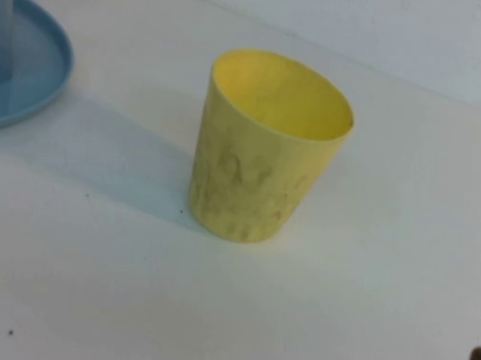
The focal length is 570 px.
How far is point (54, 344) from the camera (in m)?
0.248
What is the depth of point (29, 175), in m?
0.307
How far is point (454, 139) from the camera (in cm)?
53.1
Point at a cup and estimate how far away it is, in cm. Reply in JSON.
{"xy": [262, 147], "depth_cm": 27.1}
